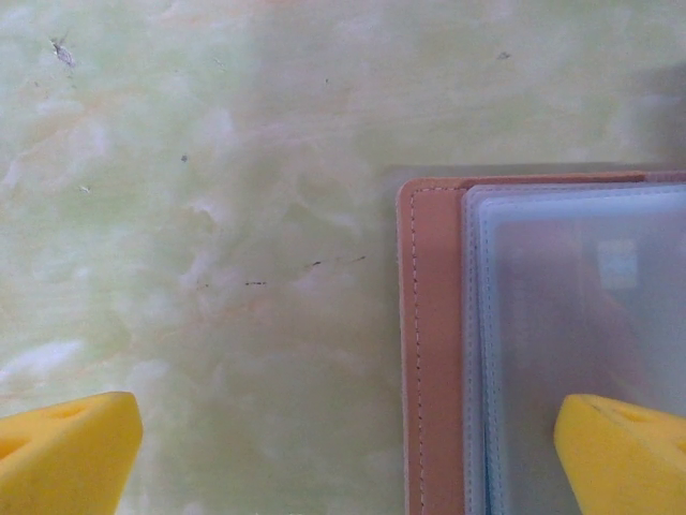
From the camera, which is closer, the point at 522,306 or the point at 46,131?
the point at 522,306

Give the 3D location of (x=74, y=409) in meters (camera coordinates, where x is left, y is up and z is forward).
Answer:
(0.051, -0.029, 0.079)

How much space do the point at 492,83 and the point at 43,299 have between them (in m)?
0.137

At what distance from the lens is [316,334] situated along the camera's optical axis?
0.359ft

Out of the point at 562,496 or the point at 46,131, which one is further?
the point at 46,131

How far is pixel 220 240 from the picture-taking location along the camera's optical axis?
11.4 cm

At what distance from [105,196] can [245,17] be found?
0.211ft

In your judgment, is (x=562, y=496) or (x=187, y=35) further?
(x=187, y=35)

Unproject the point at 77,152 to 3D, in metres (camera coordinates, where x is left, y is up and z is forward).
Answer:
(0.076, 0.030, 0.120)

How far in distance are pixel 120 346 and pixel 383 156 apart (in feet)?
0.287

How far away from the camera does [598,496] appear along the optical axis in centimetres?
7.9

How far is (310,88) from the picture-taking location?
0.115 meters

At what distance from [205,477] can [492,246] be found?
94 mm

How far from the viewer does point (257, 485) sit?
10.8cm

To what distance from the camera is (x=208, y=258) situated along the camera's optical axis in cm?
11.4

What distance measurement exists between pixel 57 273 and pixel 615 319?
14.6 cm

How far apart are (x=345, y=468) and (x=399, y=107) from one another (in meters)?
0.094

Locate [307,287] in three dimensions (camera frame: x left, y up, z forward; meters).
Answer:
(0.009, -0.008, 0.111)

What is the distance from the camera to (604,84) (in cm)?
10.7

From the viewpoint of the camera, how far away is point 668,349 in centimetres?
9.8

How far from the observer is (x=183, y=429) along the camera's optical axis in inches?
4.36
